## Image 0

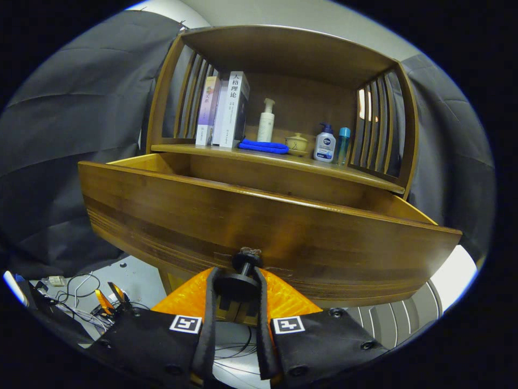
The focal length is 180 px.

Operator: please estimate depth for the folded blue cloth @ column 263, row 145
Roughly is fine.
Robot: ~445 mm
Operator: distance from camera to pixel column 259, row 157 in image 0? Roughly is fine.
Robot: ~279 mm
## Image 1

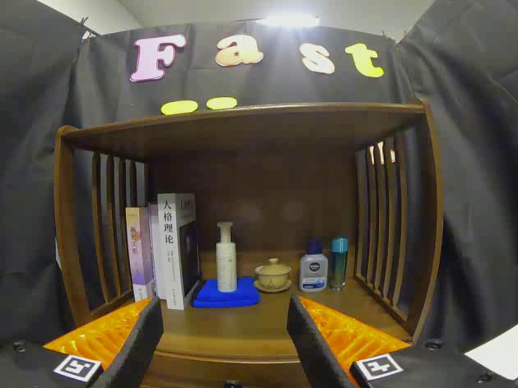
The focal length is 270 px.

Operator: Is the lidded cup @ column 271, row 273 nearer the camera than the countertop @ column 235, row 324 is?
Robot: No
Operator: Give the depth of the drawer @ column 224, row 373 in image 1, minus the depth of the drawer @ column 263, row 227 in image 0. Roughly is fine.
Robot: 157 mm
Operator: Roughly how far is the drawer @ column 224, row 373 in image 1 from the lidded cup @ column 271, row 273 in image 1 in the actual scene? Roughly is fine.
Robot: ~276 mm
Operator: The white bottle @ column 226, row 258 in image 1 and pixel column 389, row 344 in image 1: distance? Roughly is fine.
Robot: ~477 mm
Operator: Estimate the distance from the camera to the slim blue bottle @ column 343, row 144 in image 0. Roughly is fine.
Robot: ~485 mm
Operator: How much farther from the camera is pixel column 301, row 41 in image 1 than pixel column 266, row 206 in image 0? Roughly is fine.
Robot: 1141 mm
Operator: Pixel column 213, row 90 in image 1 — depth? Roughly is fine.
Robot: ~1127 mm
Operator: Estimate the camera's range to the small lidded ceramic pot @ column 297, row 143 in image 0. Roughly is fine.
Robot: ~497 mm
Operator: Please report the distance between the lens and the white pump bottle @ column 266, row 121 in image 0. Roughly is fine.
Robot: ~479 mm
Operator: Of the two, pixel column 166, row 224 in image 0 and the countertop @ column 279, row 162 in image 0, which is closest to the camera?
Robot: Pixel column 166, row 224 in image 0
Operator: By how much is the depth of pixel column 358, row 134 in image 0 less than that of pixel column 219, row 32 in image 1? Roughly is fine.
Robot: 721 mm
